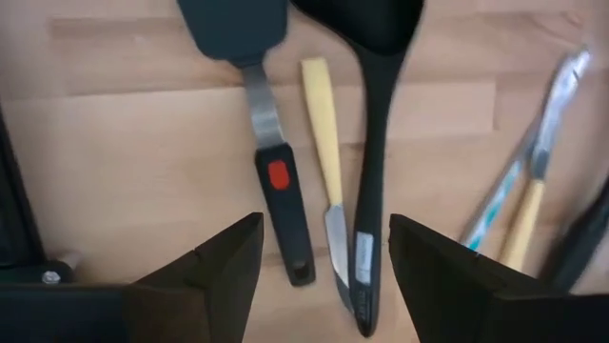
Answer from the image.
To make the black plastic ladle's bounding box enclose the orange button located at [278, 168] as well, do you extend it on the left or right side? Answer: left
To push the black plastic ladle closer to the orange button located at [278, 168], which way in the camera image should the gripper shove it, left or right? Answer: left
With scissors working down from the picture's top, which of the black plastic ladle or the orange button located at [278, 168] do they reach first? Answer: the black plastic ladle
